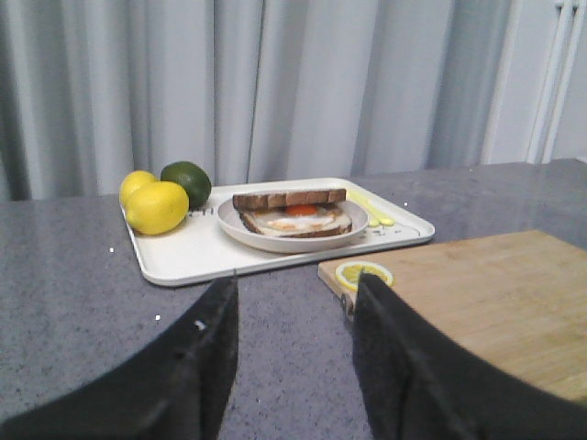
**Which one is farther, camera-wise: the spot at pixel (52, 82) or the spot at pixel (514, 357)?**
the spot at pixel (52, 82)

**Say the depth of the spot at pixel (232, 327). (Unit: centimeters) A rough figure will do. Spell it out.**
ten centimetres

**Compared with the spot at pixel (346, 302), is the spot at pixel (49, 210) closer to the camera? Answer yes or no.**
no

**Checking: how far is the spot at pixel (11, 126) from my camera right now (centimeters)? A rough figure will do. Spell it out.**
sixty-five centimetres

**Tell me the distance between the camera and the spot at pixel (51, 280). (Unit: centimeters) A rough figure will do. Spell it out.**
forty-five centimetres

